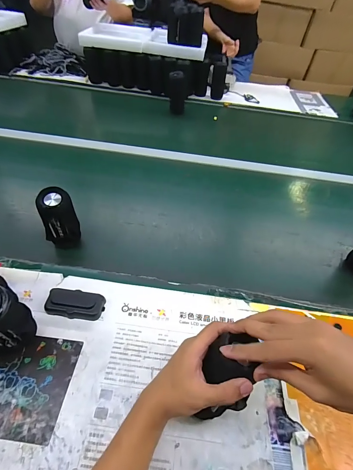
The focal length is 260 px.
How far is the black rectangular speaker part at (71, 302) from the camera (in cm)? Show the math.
Opposite edges: (47, 298), (104, 310)
Actual size ≈ 11.3 cm
Size in pixels = √((104 - 47)² + (310 - 298)²) = 58 px
Distance from the camera = focal length × actual size / size in pixels = 260 × 11.3 / 58 = 50.7 cm
